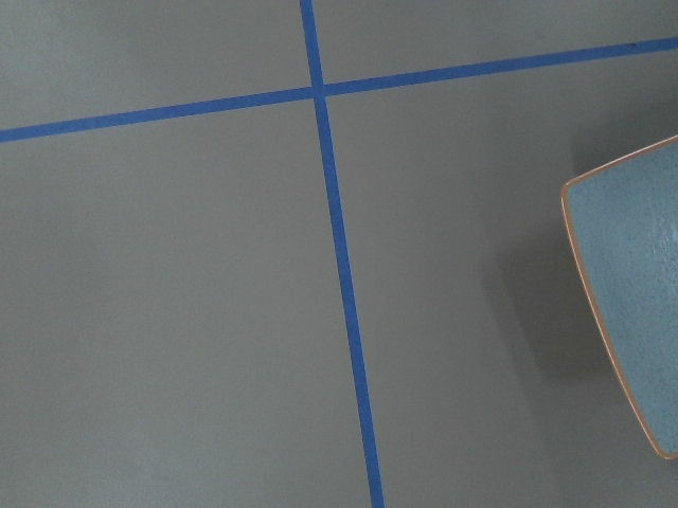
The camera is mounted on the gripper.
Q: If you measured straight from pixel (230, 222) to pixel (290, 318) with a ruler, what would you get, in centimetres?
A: 9.4
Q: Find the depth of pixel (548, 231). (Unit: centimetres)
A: 40.9
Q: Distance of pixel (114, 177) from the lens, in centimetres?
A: 40.8
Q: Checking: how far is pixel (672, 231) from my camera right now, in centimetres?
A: 36.2
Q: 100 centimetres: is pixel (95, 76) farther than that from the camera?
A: nope
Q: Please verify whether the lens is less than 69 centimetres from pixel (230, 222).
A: yep
